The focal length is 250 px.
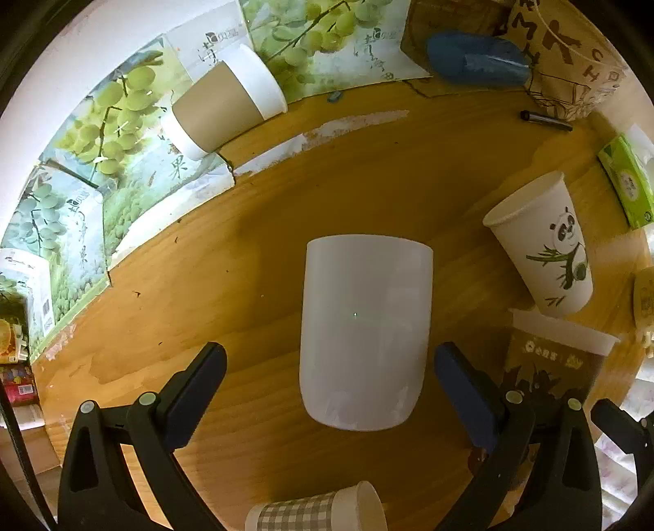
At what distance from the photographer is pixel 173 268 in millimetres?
164

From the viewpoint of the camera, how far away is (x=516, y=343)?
0.366 ft

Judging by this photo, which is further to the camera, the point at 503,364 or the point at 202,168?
the point at 202,168

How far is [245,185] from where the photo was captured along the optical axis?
0.561 ft

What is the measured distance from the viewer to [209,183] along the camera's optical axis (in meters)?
0.170

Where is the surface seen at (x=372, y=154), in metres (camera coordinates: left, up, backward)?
(-0.034, 0.088, -0.171)

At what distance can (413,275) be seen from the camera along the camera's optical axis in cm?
10.6

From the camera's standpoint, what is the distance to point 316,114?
0.179 metres

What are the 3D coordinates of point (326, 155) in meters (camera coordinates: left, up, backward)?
(0.001, 0.086, -0.172)

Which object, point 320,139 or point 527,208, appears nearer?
point 527,208

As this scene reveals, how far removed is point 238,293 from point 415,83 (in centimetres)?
24.4

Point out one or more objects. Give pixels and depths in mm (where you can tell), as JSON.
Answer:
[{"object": "brown-sleeved cup", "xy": [227, 108], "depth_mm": 133}, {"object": "round wooden table", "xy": [409, 172], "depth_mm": 167}, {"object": "white cup", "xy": [364, 331], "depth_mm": 101}, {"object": "small checked cup", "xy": [319, 511]}]

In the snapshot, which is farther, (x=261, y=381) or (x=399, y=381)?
(x=261, y=381)

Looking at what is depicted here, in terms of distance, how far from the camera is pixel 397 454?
5.41 inches

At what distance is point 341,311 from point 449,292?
0.090 meters

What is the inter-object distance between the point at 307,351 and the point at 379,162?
138 mm

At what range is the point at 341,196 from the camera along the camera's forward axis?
0.546ft

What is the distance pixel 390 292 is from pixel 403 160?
4.64 inches
